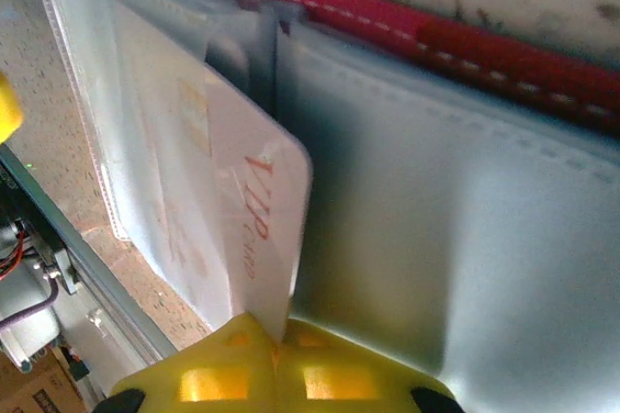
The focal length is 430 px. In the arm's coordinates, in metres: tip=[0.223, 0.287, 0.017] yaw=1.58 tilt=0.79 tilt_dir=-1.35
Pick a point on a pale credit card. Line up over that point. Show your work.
Pale credit card: at (247, 204)
Spot straight below the gripper: (286, 332)
Gap right in the image: about -0.002 m
Gap up in the image: about 0.039 m
Image right, in the arm's axes = (cos(yaw), sin(yaw)) = (cos(1.58), sin(1.58)) = (-0.009, 1.000)
Image up, in the arm's axes = (-sin(yaw), cos(yaw)) = (-1.000, -0.009)
Move = gap right * image right + gap up * image up = -0.002 * (-0.009, 1.000) + 0.039 * (-1.000, -0.009) = (-0.039, -0.002) m
Goal = tip + move = (0.223, 0.287) + (-0.039, -0.002) = (0.184, 0.285) m
Distance to move = sqrt((-0.039)^2 + (-0.002)^2) = 0.039 m
Already lined up (within 0.02 m)? 0.039 >= 0.02, so no
